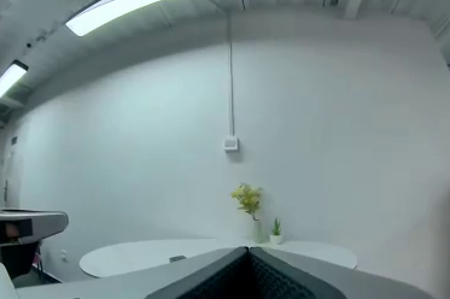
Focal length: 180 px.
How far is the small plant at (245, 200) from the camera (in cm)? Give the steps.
Physical size ≈ 15.8 cm
Endpoints: (232, 196), (260, 205)
Apparent size = sqrt((260 - 232)^2 + (205 - 196)^2) = 29 px
Distance from the camera = focal length * physical size / apparent size = 180 * 15.8 / 29 = 98.1 cm
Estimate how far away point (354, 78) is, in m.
1.16
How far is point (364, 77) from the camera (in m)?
1.15
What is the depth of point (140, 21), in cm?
137.2
